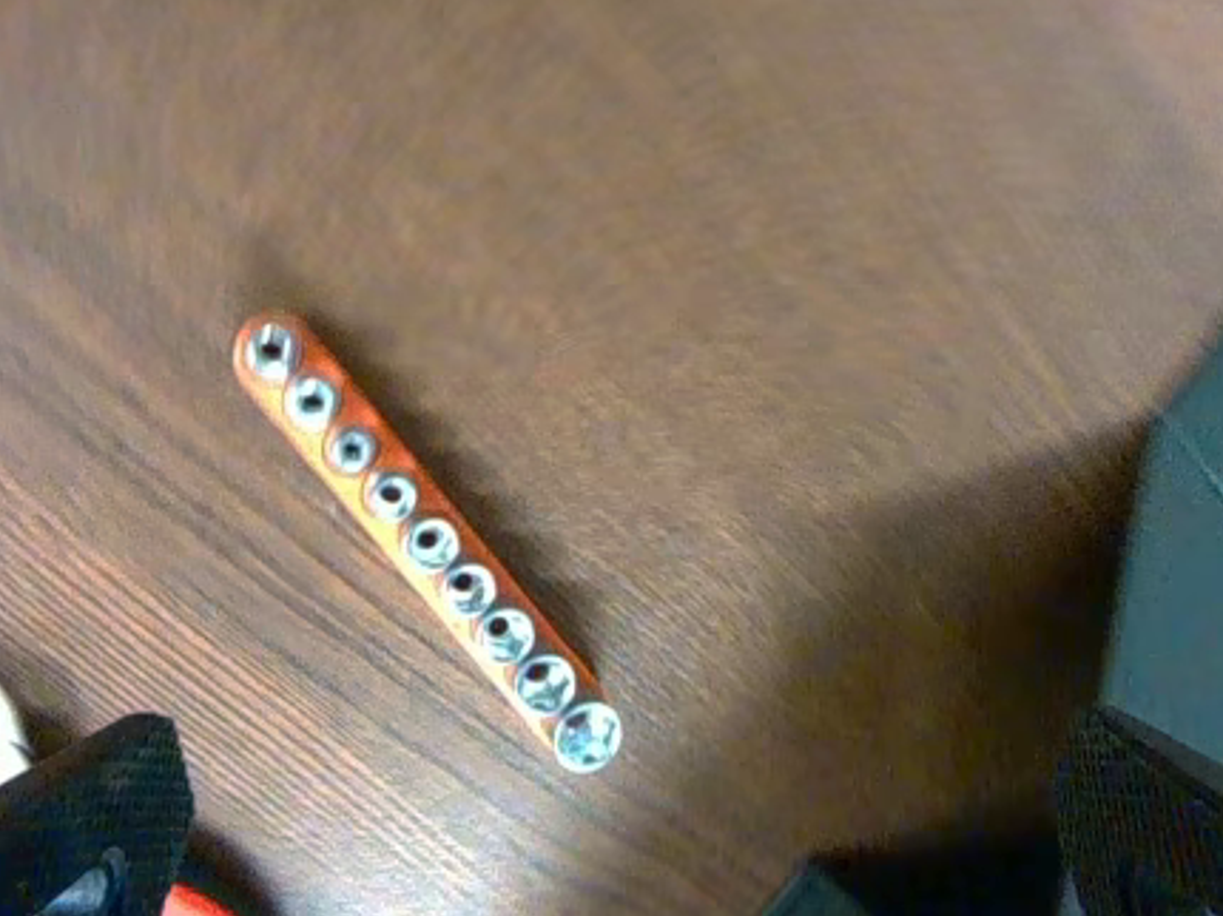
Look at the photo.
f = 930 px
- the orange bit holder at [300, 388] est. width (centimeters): 1.8
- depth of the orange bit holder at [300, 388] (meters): 0.189
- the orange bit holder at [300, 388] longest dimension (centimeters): 12.2
